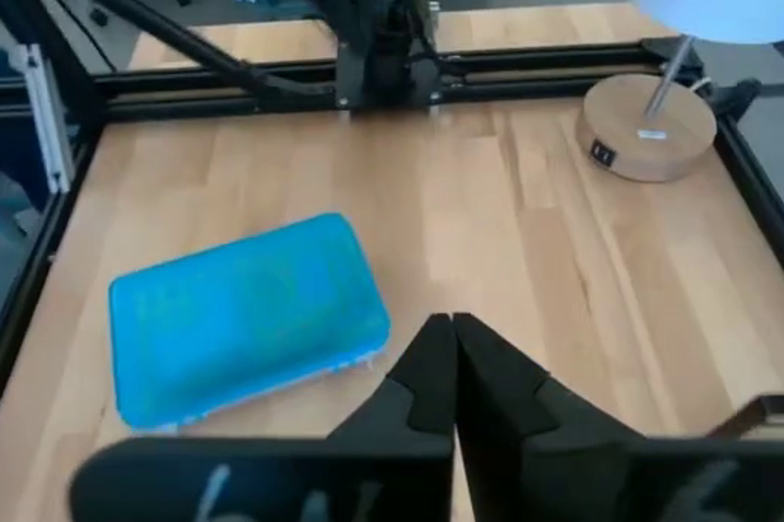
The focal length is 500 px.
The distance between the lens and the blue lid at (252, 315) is 408 millimetres.
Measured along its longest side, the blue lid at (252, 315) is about 215 millimetres.
